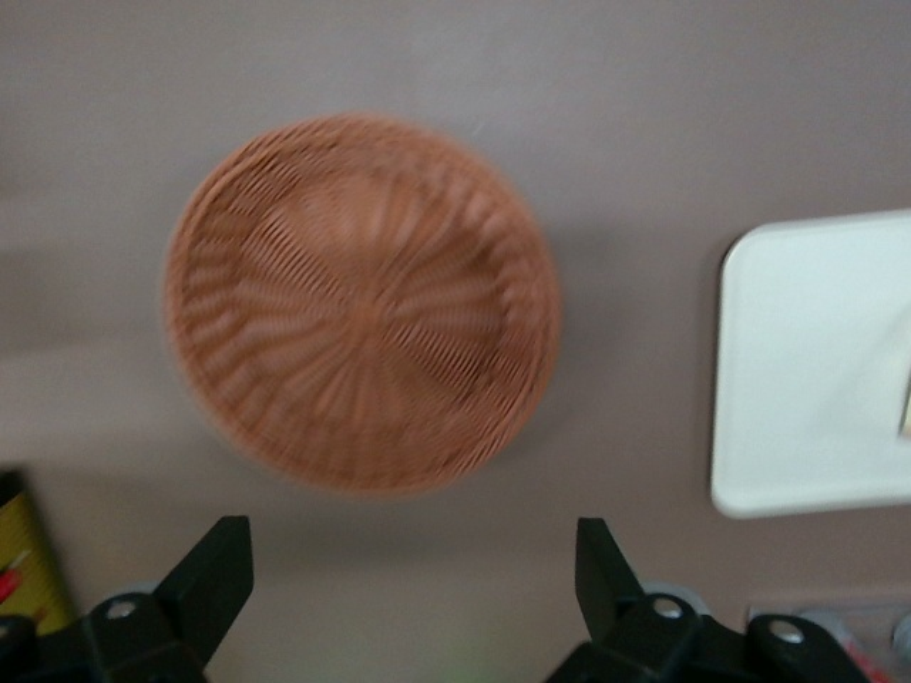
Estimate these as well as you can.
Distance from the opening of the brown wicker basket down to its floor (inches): 2 inches
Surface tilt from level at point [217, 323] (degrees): 57 degrees
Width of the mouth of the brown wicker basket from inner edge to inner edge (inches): 11 inches
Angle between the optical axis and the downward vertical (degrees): 19 degrees
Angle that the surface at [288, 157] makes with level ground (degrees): 60 degrees
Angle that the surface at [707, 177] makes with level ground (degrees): 0 degrees
